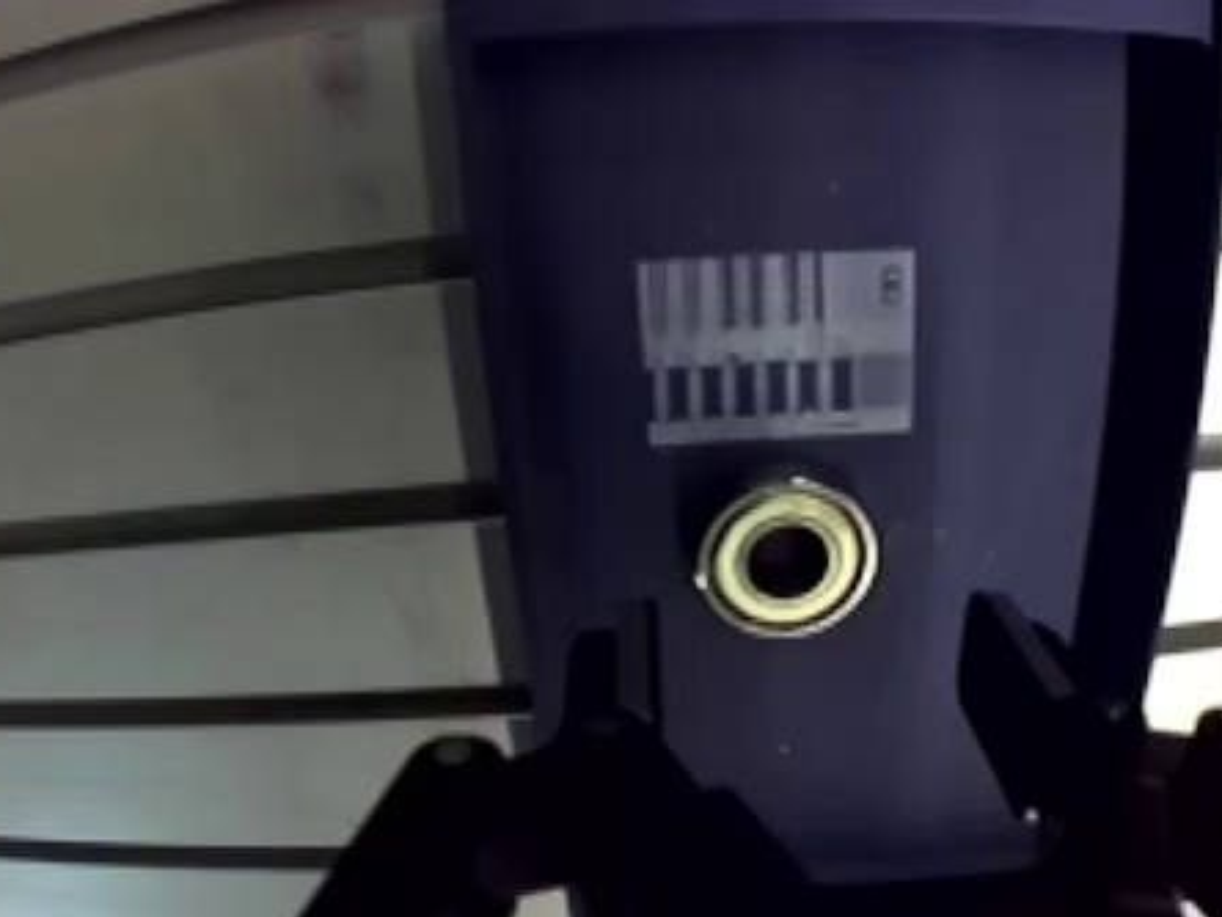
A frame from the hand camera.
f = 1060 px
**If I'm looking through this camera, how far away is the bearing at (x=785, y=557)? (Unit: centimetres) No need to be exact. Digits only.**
20

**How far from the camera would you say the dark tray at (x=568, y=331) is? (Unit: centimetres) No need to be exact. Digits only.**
19

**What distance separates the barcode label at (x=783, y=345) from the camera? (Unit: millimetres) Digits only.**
189

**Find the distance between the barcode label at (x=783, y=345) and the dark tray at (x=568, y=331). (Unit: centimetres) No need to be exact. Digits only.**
4

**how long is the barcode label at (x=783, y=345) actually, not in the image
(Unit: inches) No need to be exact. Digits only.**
2

